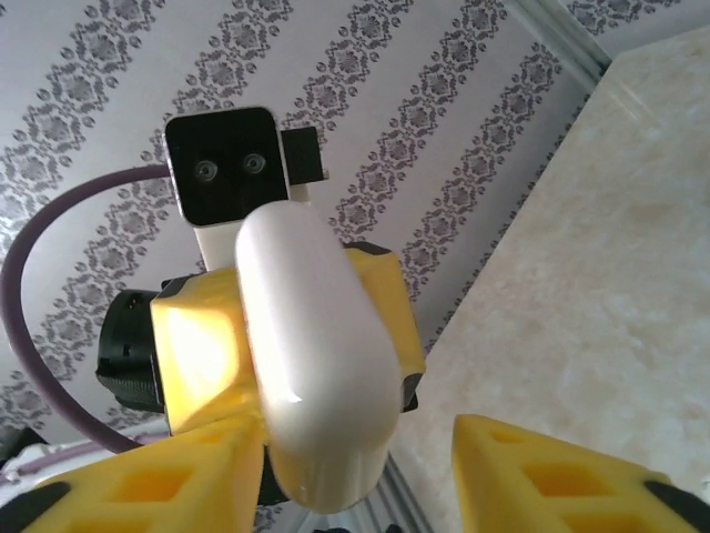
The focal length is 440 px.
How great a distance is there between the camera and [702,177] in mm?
444

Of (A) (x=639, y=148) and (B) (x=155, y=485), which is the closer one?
(B) (x=155, y=485)

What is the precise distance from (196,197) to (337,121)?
0.532 metres

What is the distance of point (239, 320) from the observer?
0.092 metres

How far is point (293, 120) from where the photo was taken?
0.639 metres

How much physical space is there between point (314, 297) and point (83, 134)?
2.074 ft

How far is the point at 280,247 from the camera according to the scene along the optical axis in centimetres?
9.0

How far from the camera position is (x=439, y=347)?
2.233 ft

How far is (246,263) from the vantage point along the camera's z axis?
9.3cm

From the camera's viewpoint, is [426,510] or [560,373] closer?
[560,373]

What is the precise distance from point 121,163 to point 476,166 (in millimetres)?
540

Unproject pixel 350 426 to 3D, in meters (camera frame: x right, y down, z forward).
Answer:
(-0.001, 0.025, 0.070)

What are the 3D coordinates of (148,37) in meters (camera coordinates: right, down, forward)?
(-0.272, -0.307, 0.568)

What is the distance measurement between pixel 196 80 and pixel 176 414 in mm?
599

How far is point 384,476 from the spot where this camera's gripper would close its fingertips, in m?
0.602

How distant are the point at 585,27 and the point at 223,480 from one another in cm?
83.8

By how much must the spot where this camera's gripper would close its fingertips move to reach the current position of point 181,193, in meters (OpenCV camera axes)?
(-0.065, -0.064, 0.069)

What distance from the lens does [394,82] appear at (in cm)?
66.6

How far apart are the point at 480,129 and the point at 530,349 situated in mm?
381

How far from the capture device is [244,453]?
8.2 centimetres

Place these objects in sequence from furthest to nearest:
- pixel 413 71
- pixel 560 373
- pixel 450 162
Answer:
pixel 450 162, pixel 413 71, pixel 560 373

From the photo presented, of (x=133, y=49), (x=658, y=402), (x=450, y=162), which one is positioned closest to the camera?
(x=658, y=402)

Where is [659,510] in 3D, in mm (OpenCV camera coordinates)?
(40, 31, 57)

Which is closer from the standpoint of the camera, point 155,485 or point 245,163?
point 155,485

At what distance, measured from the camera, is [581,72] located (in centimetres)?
73.0

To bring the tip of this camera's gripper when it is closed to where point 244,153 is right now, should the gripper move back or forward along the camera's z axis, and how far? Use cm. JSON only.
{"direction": "forward", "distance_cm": 7.2}

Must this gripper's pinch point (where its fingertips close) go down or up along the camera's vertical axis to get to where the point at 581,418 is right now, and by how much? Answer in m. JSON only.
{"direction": "down", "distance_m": 0.108}
